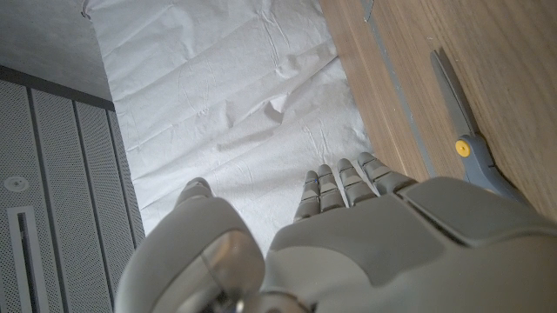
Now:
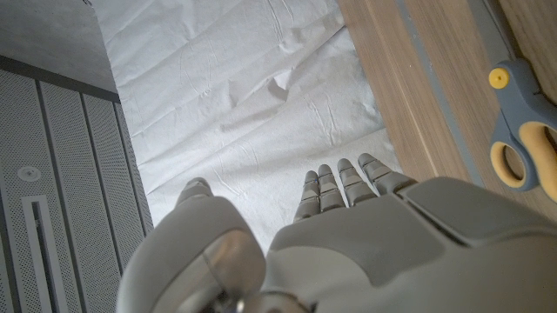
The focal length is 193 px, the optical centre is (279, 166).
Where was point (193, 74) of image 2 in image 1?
[191, 93]
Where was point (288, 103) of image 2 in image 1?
[283, 125]
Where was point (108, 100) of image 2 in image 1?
[101, 108]
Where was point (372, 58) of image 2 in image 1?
[361, 91]
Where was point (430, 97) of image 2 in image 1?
[411, 140]
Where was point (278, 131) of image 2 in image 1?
[273, 152]
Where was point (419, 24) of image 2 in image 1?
[401, 79]
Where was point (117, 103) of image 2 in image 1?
[111, 111]
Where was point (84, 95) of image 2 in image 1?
[77, 103]
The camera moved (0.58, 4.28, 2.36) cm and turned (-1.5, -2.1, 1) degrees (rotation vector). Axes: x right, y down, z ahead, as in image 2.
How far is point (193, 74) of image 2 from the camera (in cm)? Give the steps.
In image 1: (191, 93)
Lens distortion: small, but non-square pixels can throw off triangulation
Depth ≈ 69.4 cm
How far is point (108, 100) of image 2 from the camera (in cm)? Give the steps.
In image 1: (101, 108)
Lens distortion: small
Corrected for the turn = (101, 108) rotated by (1.5, 2.1, -1) degrees = (111, 107)
Disparity in y = 107 − 100 = 7 px, too small to triangulate
Depth ≈ 140.7 cm
